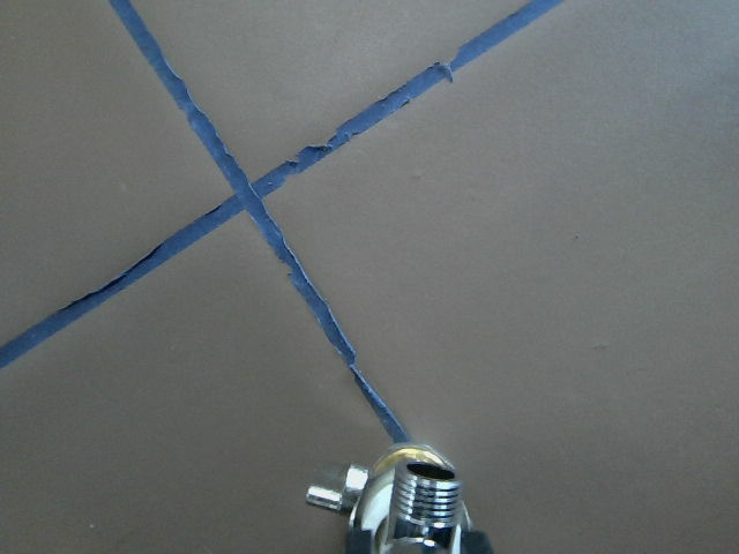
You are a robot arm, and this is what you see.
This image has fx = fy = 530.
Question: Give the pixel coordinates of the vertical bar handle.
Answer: not in frame

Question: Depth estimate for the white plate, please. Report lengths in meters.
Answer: not in the image

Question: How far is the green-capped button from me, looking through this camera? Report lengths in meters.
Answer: not visible

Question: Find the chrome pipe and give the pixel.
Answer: (424, 495)

